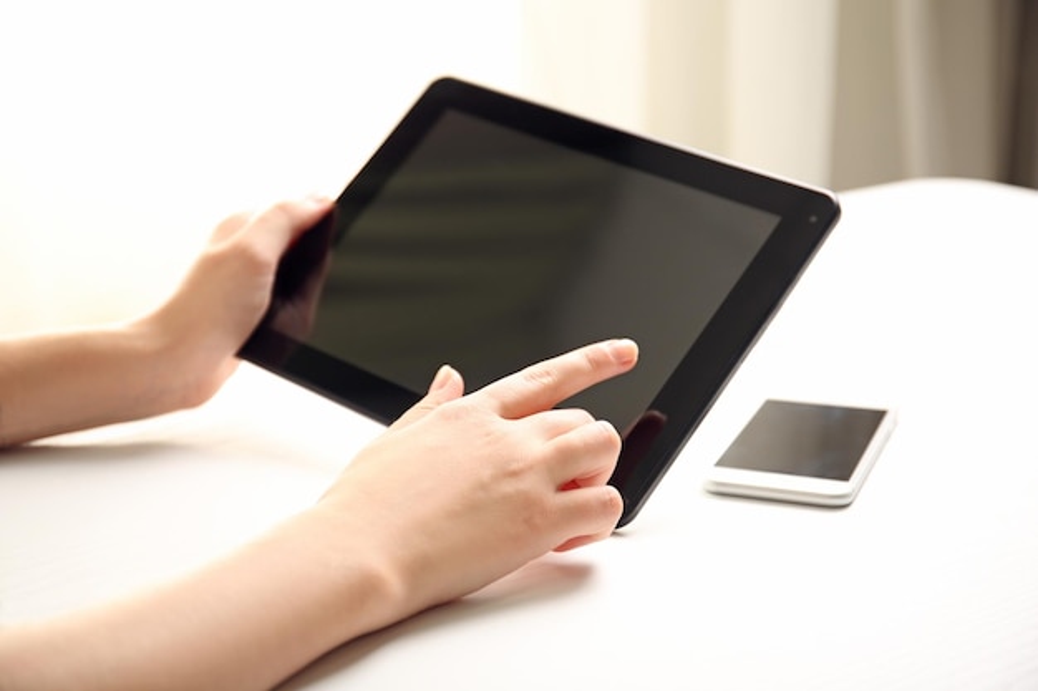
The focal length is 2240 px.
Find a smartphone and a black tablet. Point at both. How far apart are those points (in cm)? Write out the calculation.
Smartphone: pixel (803, 453), depth ≈ 105.3 cm
Black tablet: pixel (541, 267), depth ≈ 110.3 cm
Difference in the image plane ≈ 15.2 cm
Depth difference = 110.3 - 105.3 = 5.0 cm
Total distance = √(difference in the image plane² + depth difference²) = √(15.2² + 5.0²) = 16.0 cm
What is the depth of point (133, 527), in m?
1.000
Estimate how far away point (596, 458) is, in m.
0.940
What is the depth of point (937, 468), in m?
1.038
